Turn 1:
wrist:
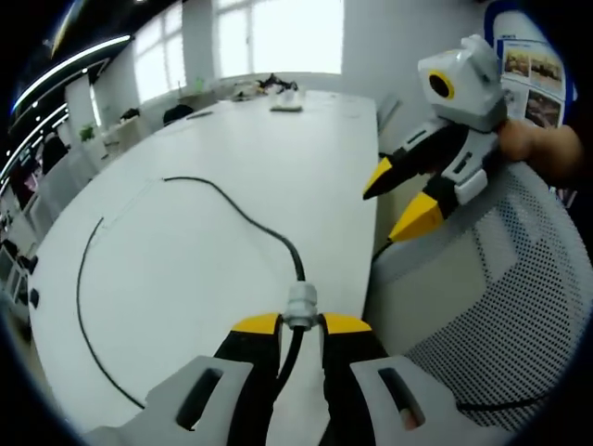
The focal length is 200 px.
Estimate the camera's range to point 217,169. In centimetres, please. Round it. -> around 46 centimeters
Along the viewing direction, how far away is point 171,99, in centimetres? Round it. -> around 114 centimeters
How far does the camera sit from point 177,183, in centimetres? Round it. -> around 42 centimeters
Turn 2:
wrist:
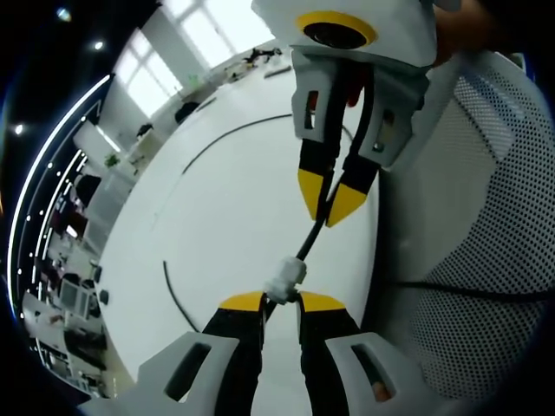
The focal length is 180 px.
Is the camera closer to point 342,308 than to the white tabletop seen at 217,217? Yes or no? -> yes
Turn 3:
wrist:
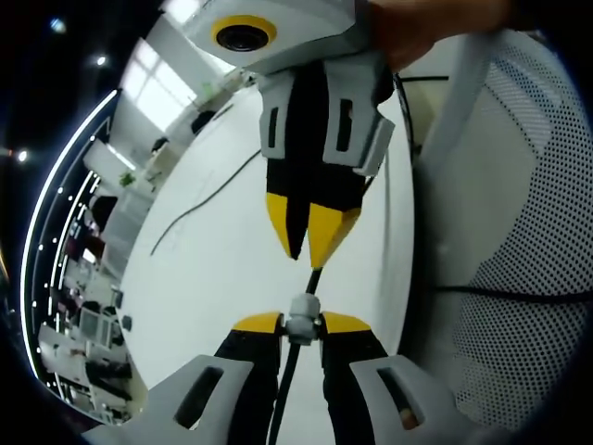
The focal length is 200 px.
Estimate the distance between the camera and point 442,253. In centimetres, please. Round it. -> around 17 centimeters
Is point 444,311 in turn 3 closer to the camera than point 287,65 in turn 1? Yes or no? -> yes
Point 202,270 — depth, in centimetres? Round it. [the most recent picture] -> around 36 centimeters
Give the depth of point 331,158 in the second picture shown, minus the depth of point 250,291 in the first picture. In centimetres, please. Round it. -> -12 centimeters
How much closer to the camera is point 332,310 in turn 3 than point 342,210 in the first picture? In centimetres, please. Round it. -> 14 centimeters
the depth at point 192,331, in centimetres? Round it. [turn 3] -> around 30 centimeters
